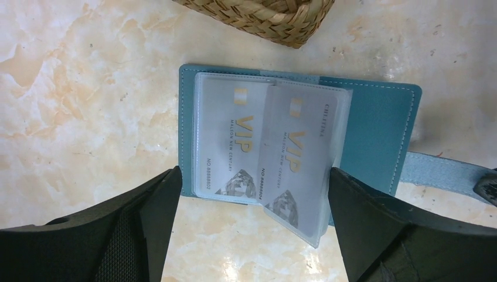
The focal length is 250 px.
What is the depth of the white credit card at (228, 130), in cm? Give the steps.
Real size ~ 8.6 cm
Opposite edges: (220, 199), (234, 80)
Apparent size = sqrt((234 - 220)**2 + (199 - 80)**2) = 120 px
Distance = focal length * real size / apparent size = 250 * 8.6 / 120 = 17.9 cm
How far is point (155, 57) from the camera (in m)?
0.19
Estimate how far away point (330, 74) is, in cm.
17.2
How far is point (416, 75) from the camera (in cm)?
16.4
